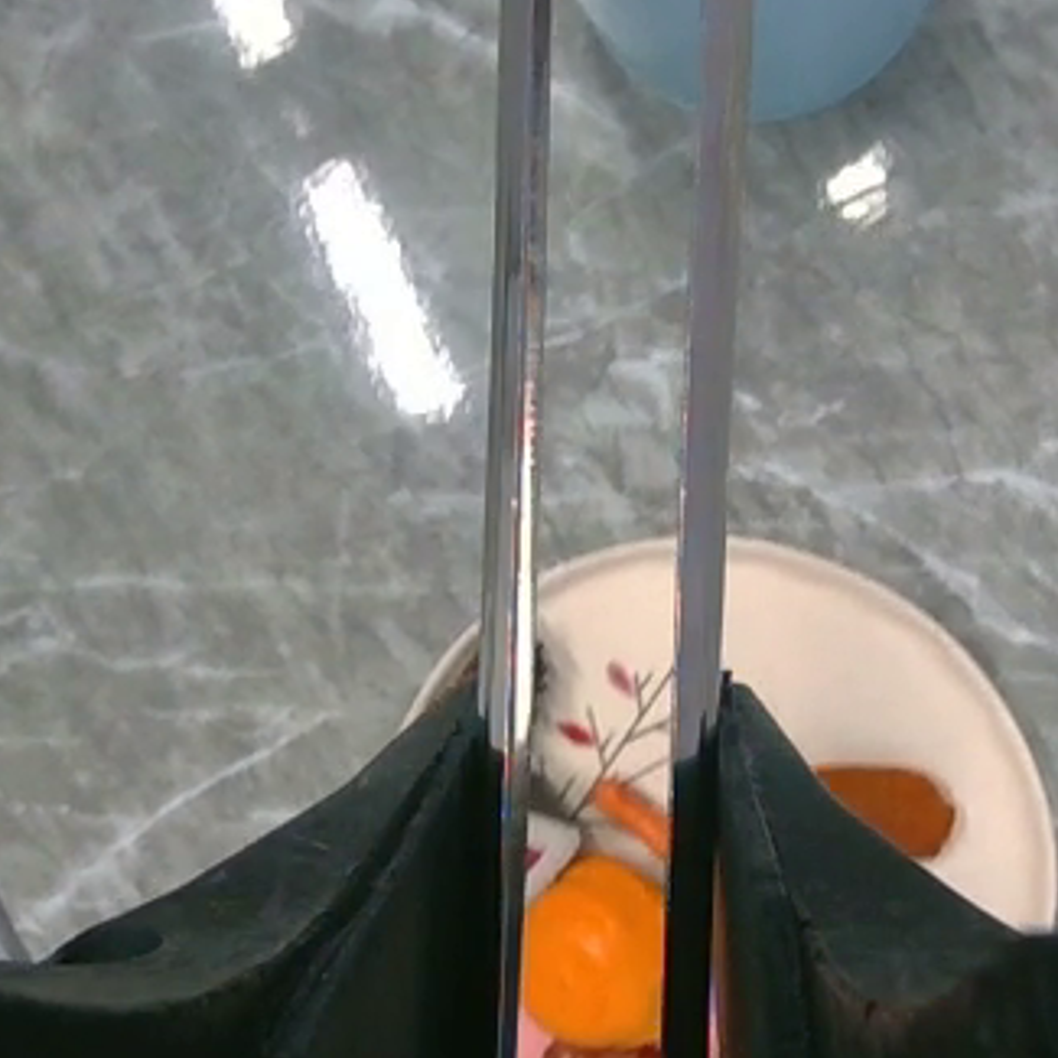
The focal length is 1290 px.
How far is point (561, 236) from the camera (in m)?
0.387
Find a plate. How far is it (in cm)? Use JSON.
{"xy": [864, 678], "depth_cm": 38.4}
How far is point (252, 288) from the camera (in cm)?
40.4
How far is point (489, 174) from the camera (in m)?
0.387
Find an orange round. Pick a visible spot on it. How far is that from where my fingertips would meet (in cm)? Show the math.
Where the fingertips would meet: pixel (599, 708), depth ≈ 14.9 cm
Orange round: pixel (597, 929), depth ≈ 37.5 cm
Ahead = object depth - fingertip depth = 37.5 - 14.9 = 22.6 cm
Right of the fingertips ≈ -0.9 cm
Down from the fingertips ≈ 9.3 cm
Straight-line distance = √(ahead² + right² + down²) = √(22.6² + (-0.9)² + 9.3²) = 24.5 cm
